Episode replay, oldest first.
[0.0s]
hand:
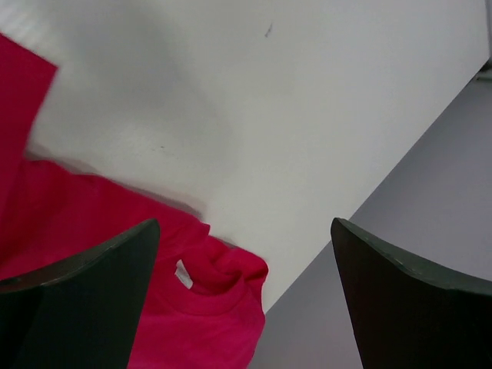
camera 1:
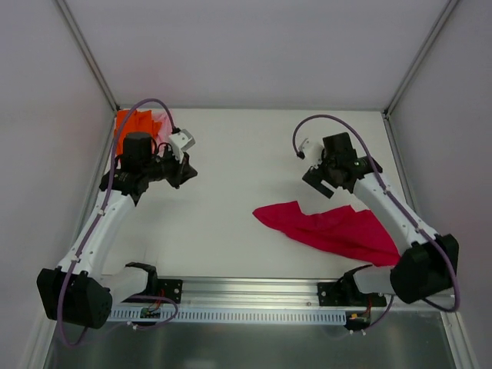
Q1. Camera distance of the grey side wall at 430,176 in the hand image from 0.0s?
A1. 466mm

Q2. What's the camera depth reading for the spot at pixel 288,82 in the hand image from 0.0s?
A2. 303mm

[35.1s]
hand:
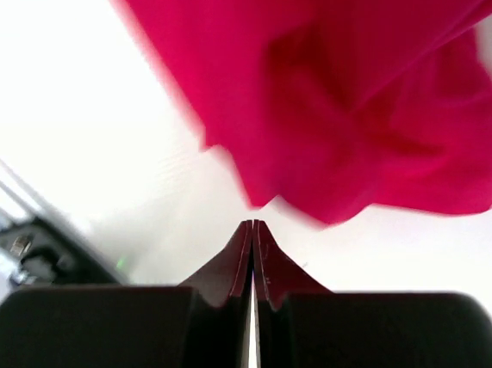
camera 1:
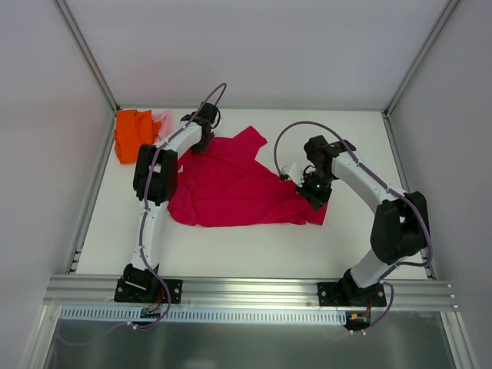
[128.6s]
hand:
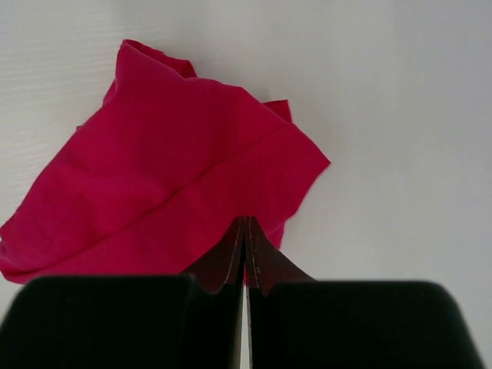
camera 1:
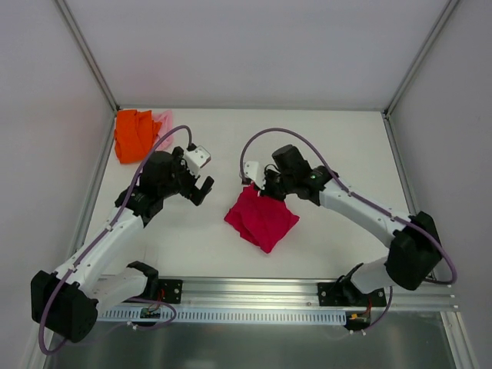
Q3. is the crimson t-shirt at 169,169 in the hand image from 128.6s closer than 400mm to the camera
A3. yes

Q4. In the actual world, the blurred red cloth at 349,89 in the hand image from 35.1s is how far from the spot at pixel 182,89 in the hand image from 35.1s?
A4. 88mm

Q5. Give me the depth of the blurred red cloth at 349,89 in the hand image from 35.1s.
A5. 164mm

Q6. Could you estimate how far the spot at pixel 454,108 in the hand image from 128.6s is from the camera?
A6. 333mm

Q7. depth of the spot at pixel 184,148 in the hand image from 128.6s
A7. 197mm

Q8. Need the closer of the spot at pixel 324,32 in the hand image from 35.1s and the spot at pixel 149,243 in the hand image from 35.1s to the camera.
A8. the spot at pixel 324,32 in the hand image from 35.1s

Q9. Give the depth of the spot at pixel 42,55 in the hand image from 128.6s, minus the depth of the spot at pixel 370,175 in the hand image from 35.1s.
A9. 33mm

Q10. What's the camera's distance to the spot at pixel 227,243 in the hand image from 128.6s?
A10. 105mm

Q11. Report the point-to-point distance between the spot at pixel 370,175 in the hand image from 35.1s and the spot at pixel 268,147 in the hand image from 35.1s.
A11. 64mm

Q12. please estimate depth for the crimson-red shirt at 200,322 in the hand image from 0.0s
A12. 312mm

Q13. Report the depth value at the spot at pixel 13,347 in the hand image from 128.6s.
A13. 29mm

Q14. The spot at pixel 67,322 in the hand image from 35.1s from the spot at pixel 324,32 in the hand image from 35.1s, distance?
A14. 157mm

